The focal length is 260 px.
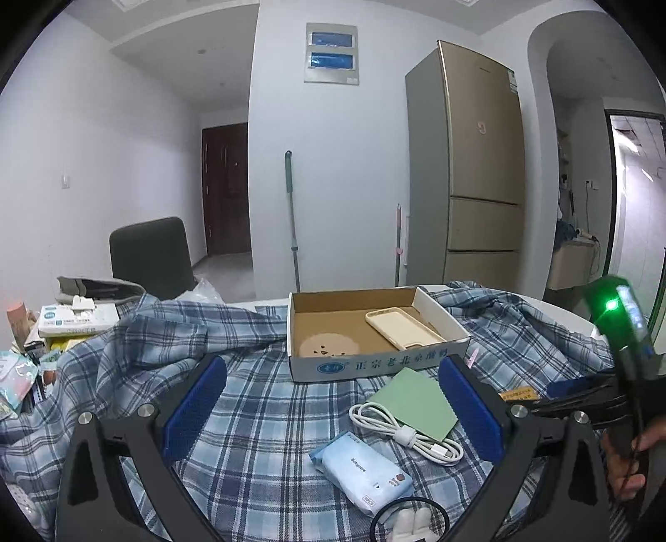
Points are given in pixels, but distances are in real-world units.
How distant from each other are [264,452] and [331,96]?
1597mm

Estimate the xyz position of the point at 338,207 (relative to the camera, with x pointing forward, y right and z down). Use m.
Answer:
(1.434, 0.033, -0.425)

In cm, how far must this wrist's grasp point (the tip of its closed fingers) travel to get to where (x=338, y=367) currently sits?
16.7

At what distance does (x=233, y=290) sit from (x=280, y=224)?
1508mm

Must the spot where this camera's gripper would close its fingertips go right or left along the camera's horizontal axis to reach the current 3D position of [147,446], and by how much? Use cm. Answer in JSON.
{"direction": "left", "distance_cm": 4.9}

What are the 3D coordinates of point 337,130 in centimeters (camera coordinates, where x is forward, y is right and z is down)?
(128.6, 2.8, -86.1)

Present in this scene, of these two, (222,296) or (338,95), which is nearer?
(338,95)

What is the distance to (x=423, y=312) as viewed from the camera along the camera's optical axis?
442 mm

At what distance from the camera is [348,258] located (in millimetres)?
1537

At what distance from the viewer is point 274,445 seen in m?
0.202

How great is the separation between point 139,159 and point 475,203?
2.761m

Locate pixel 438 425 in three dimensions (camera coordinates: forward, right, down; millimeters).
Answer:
(200, 101, 137)

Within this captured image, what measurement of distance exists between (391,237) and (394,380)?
135.5cm

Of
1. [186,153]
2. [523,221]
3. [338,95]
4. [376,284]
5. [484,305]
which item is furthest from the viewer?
[186,153]

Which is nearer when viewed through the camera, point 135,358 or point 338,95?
point 135,358

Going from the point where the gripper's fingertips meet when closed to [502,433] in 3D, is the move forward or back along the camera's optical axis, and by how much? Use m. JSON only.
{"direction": "back", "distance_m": 0.078}

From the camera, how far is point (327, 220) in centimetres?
145.0

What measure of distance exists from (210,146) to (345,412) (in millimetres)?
4320

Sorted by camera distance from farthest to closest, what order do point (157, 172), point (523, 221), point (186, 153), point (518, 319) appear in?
point (186, 153) → point (157, 172) → point (523, 221) → point (518, 319)

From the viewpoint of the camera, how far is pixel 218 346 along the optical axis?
313mm

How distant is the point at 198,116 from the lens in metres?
3.022

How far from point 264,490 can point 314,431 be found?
82mm

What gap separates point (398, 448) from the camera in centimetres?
19.6

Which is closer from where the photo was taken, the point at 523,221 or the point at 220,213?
the point at 523,221

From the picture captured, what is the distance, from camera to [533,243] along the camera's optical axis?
1.235m

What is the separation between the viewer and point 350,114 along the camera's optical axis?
1.260 m

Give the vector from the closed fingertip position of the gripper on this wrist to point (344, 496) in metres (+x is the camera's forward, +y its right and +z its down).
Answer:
(0.021, 0.009, 0.137)
